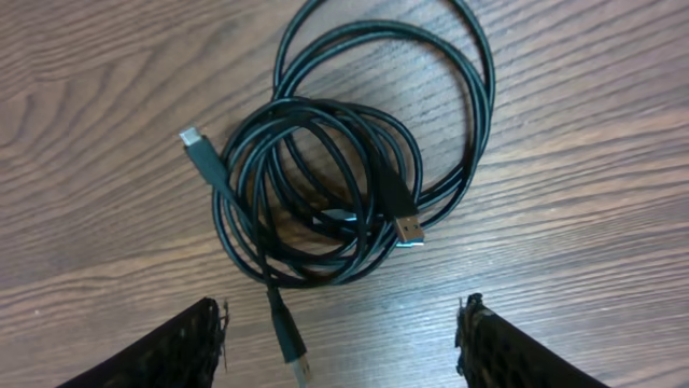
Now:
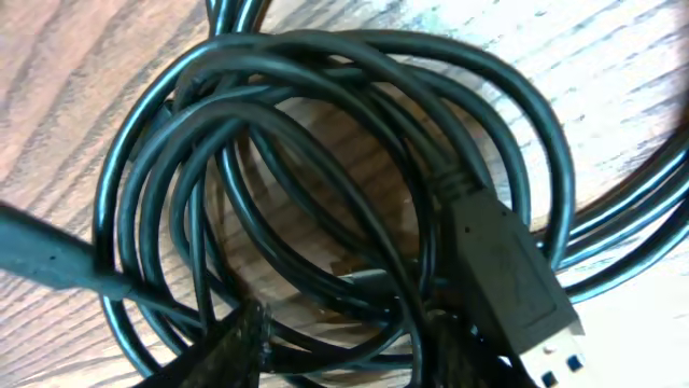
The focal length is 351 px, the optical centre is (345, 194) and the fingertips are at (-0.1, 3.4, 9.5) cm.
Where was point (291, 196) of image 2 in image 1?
[299, 172]
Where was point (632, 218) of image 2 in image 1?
[441, 193]
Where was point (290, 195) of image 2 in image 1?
[299, 171]
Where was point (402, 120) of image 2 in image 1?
[363, 139]
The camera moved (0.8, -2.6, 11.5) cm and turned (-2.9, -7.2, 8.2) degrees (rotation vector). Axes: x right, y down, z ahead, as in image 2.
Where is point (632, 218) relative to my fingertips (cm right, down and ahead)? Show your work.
Same point in image 1: (441, 193)
Lens distortion: small
Without the rotation = (441, 193) rotated by (2.9, 7.2, -8.2) degrees = (488, 157)
Shift in x = 488 - 632 = -144 px
Pixels from centre = 488 - 345 = 143 px
Depth = (focal length * move right - pixels from centre * move ahead) / shift = (351 * 0.8 - 143 * 11.5) / (-144) = (280.8 - 1644.5) / (-144) = -1363.7 / (-144) = 9.5 cm
Right of the camera = (x - centre x) * depth / focal length = (632 - 345) * 9.5 / 351 = 7.8 cm
Down from the camera = (y - centre y) * depth / focal length = (218 - 194) * 9.5 / 351 = 0.6 cm
Offset = (right, down, depth) - fingertips = (7.8, 0.6, 9.5) - (-0.1, 3.4, 9.5) = (7.9, -2.8, 0.0) cm
Between the fingers? no
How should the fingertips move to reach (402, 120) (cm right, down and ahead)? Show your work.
Same point in image 1: (363, 139)
Lens distortion: too large to triangulate
Depth by eye ≈ 8.2 cm
Right of the camera = (x - centre x) * depth / focal length = (402 - 345) * 8.2 / 351 = 1.3 cm
Down from the camera = (y - centre y) * depth / focal length = (120 - 194) * 8.2 / 351 = -1.7 cm
Offset = (right, down, depth) - fingertips = (1.3, -1.7, 8.2) - (-0.1, 3.4, 9.5) = (1.4, -5.1, -1.3) cm
Between the fingers? no
